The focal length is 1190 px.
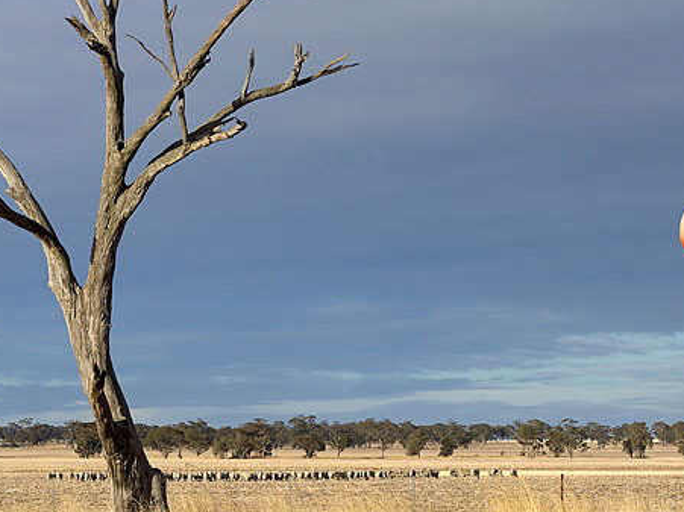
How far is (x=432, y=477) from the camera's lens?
2782 inches

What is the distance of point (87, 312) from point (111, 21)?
434cm

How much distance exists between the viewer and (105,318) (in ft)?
56.4

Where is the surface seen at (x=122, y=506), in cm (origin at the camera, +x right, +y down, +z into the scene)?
(-314, 360, 1755)

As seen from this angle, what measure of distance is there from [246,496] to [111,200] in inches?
1238

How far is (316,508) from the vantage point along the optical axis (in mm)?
22705

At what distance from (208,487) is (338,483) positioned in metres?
7.47

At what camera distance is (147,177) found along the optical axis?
1723cm

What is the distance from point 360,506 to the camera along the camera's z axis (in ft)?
69.9

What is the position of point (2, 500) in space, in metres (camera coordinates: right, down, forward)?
(-12.99, 9.38, 47.26)

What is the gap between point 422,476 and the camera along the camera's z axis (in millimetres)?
74347

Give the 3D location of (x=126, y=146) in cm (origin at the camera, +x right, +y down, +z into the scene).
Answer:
(-310, -160, 1744)

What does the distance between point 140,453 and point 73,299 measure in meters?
2.46

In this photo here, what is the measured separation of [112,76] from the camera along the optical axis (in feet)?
57.8

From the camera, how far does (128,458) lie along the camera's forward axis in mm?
17597

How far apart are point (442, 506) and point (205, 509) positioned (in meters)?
17.9

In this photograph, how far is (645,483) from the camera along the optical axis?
62528 mm

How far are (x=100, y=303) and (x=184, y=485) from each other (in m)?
42.3
